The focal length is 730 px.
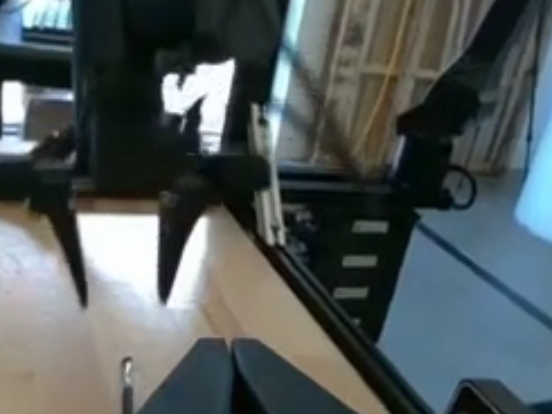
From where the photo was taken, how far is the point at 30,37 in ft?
3.640

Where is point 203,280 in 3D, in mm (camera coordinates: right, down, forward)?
(-64, 64, 632)

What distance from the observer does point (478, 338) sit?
8.514 feet

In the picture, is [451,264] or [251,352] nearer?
[251,352]

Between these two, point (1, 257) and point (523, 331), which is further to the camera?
point (523, 331)

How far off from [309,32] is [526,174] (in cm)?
135.1

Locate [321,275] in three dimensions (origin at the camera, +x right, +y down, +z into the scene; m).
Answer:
(0.049, 0.082, 0.880)

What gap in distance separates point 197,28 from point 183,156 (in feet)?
0.246

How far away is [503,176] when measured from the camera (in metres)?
4.200

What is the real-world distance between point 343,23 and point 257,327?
328.9 cm

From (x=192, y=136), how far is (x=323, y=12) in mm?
3365

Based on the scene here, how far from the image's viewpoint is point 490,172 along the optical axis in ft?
13.697

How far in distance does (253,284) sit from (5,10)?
0.858m

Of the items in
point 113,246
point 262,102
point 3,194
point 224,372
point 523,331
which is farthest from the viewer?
point 523,331

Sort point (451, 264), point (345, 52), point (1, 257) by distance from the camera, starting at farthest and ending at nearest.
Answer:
point (345, 52)
point (451, 264)
point (1, 257)

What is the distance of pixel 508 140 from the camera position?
13.496 feet

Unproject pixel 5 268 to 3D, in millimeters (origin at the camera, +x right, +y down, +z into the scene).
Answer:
(-222, 51, 572)

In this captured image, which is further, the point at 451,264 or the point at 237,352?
the point at 451,264

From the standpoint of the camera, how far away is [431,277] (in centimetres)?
299.7

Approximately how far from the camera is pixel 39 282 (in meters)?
0.565

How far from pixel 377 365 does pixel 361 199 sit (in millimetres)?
338

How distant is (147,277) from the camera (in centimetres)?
60.9

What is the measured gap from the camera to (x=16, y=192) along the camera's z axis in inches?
16.65
